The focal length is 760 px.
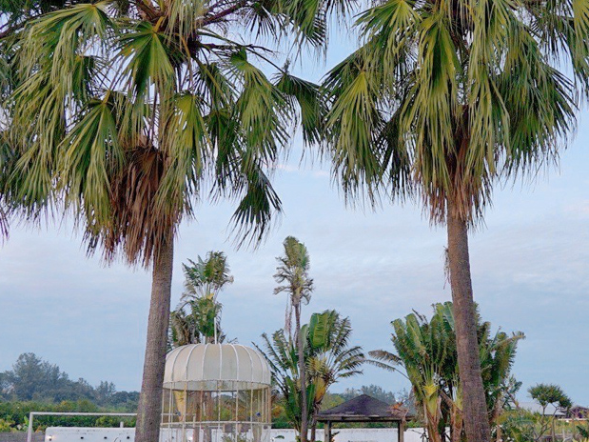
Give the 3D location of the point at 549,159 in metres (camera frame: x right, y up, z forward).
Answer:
(3.68, 0.89, 10.67)

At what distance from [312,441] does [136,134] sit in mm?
24113

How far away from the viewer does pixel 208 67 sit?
10395mm

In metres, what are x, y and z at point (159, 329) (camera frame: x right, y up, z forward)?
(-1.76, -1.42, 10.23)

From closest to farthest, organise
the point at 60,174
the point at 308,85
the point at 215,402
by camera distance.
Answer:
the point at 60,174 < the point at 308,85 < the point at 215,402

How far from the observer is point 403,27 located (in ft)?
32.8

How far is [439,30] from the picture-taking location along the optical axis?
9.84 metres

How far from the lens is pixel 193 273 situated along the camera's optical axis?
34668 mm

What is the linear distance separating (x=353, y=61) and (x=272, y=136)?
6.05 ft

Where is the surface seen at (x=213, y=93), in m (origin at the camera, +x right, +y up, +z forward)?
(-1.07, 1.70, 10.36)

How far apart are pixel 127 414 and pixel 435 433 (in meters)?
17.6

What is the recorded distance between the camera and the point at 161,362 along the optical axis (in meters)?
10.4

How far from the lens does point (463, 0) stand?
9604 mm

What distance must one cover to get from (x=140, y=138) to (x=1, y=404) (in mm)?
49293

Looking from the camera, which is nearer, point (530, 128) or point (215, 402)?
point (530, 128)

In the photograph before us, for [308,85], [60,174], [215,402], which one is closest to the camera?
[60,174]

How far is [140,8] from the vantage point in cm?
1046

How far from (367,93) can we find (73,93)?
3.79 metres

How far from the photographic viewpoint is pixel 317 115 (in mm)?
11431

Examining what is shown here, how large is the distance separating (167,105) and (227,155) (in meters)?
1.06

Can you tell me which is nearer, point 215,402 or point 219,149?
point 219,149

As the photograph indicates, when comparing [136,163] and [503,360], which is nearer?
[136,163]

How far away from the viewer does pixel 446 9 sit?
389 inches
